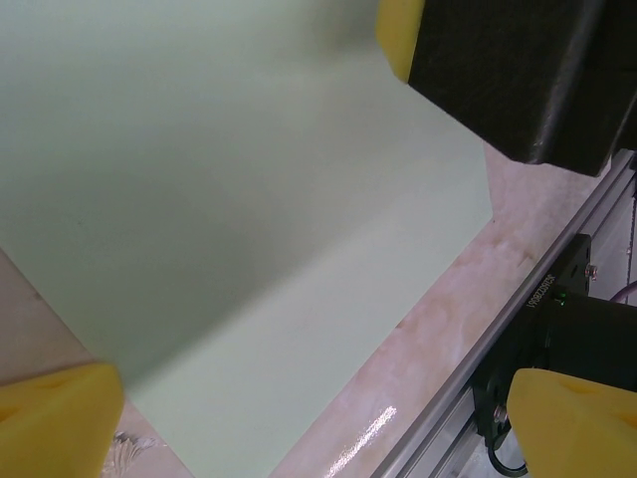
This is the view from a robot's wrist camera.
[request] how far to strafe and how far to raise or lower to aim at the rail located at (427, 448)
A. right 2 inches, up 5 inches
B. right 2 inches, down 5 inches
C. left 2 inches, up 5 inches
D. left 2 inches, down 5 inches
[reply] B
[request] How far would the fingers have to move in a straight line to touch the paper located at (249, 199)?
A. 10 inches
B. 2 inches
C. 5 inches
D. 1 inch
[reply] B
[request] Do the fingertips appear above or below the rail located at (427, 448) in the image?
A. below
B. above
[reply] B
